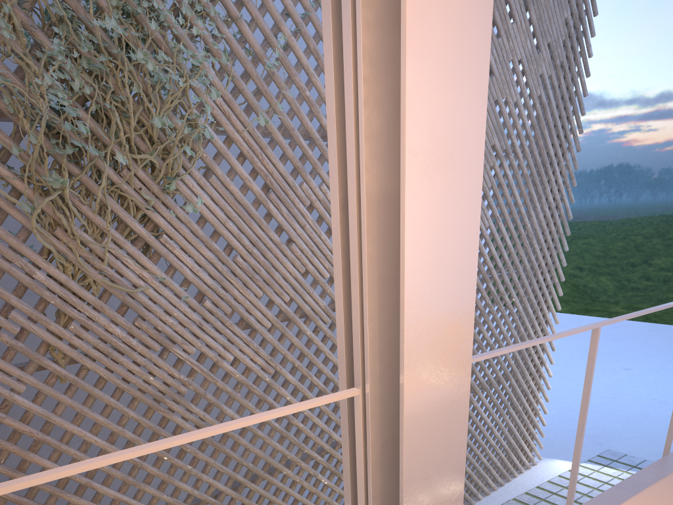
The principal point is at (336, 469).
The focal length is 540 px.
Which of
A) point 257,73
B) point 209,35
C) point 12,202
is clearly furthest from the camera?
point 257,73

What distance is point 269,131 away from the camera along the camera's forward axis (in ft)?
7.34

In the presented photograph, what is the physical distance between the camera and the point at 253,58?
2.16m

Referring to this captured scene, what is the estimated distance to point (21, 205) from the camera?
5.53 feet

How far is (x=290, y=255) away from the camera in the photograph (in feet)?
8.06

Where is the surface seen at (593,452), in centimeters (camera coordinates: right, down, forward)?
(244, -17, 514)

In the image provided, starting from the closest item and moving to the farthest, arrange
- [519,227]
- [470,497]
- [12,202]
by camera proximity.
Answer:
1. [12,202]
2. [519,227]
3. [470,497]

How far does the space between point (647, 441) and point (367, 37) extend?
5536 mm

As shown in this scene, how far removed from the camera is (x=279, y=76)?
218cm

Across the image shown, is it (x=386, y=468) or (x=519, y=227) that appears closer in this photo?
(x=386, y=468)

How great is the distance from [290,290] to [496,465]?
102 inches

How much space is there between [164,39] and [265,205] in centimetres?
64

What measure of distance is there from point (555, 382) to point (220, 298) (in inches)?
237

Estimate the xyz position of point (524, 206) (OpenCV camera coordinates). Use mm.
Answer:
(1306, -1829, 3749)

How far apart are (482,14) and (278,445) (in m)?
2.16

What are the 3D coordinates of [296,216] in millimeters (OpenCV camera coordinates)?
(-179, -1138, 2429)

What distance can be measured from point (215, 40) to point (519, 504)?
3.50 meters

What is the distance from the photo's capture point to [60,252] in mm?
1825

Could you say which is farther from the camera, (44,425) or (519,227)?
(519,227)

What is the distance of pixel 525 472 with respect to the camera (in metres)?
4.82

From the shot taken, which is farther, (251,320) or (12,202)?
(251,320)

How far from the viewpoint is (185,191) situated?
205cm

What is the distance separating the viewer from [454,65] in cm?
67
